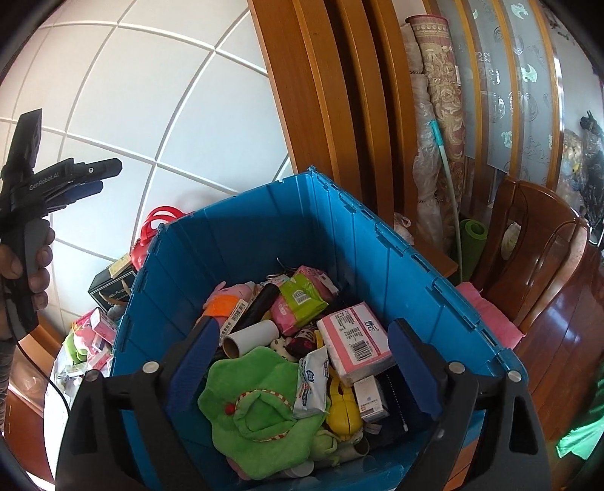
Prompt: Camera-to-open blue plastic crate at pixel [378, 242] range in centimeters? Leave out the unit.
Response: 29.3

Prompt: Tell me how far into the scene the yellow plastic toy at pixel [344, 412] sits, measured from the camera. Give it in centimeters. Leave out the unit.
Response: 25.4

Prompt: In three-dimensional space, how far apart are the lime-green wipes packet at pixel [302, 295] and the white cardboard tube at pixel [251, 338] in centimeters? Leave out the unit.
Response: 13.2

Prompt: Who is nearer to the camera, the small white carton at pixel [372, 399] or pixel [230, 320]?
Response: small white carton at pixel [372, 399]

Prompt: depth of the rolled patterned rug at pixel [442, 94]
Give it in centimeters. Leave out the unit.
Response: 64.9

